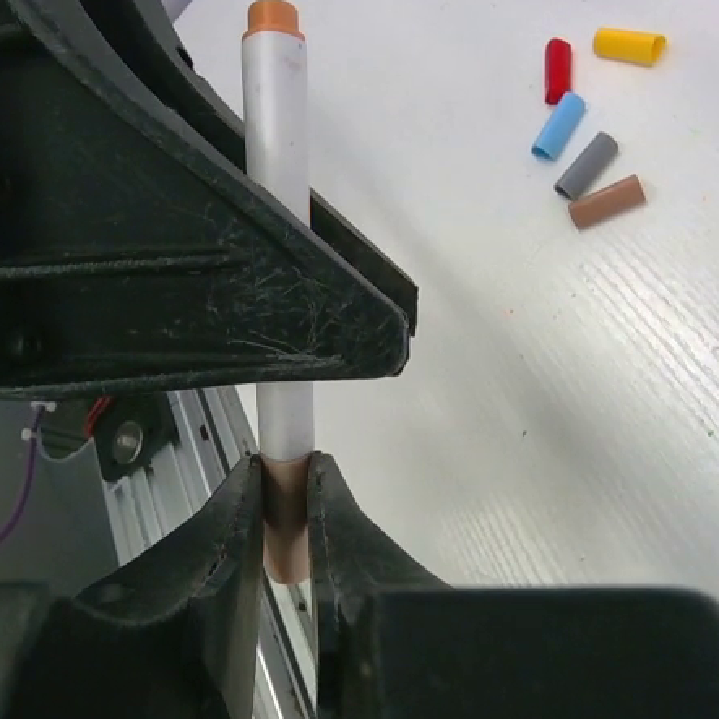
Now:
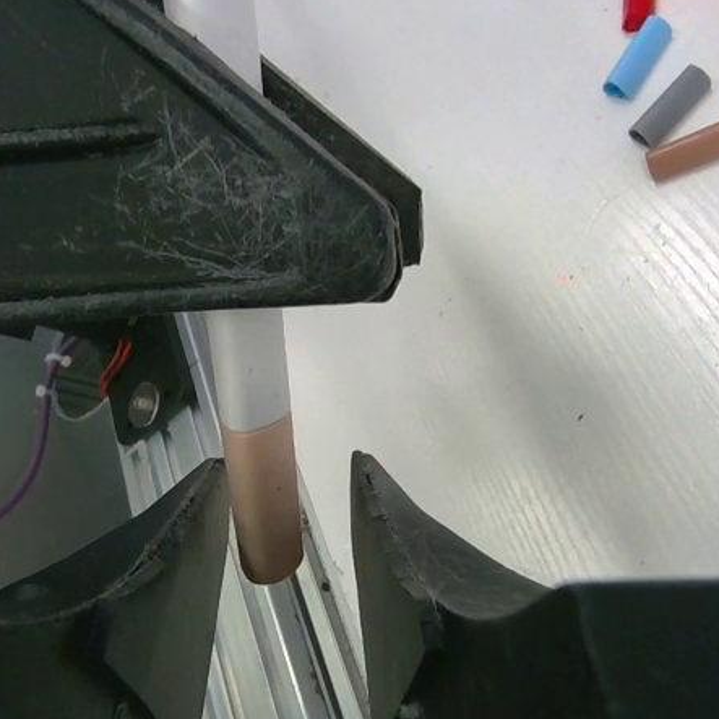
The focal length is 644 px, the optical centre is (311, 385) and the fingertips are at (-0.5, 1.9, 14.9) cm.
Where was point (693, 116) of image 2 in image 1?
[606, 173]
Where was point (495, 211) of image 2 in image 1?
[446, 255]
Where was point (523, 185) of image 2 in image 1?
[468, 233]
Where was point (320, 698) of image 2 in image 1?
[299, 714]
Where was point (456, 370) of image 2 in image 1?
[419, 395]
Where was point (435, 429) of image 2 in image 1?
[401, 450]
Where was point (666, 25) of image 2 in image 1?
[580, 99]
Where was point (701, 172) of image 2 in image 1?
[615, 220]
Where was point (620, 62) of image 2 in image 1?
[544, 130]
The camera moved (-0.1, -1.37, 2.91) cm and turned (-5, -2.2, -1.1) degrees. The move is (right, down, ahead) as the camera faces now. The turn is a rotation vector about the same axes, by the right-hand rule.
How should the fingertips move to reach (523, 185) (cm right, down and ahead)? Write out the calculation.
Same point in image 1: (468, 233)
Lens distortion: small
Without the rotation = (468, 233) rotated by (5, 2.2, 1.1) degrees = (502, 174)
Parallax in x = 502 - 523 = -21 px
Pixels from centre = 502 - 311 = 191 px
Depth = (focal length × move right - pixels from centre × move ahead) / parallax = (644 × (-0.1) - 191 × 2.91) / (-21) = (-64.4 - 555.81) / (-21) = -620.21 / (-21) = 29.5 cm
Right of the camera = (x - centre x) × depth / focal length = (523 - 311) × 29.5 / 644 = 9.7 cm
Down from the camera = (y - centre y) × depth / focal length = (185 - 385) × 29.5 / 644 = -9.2 cm
Offset = (right, down, depth) - fingertips = (9.7, -9.2, 29.5) - (-0.5, 1.9, 14.9) = (10.2, -11.1, 14.6) cm
If I closed now, would that point be between the fingertips? no
